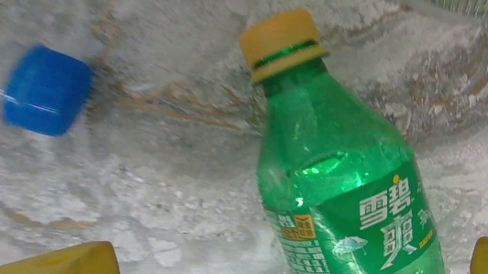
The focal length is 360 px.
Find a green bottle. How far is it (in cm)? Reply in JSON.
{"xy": [340, 186], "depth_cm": 11.5}
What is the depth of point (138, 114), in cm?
15.7
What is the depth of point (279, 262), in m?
0.17
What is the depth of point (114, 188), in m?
0.16
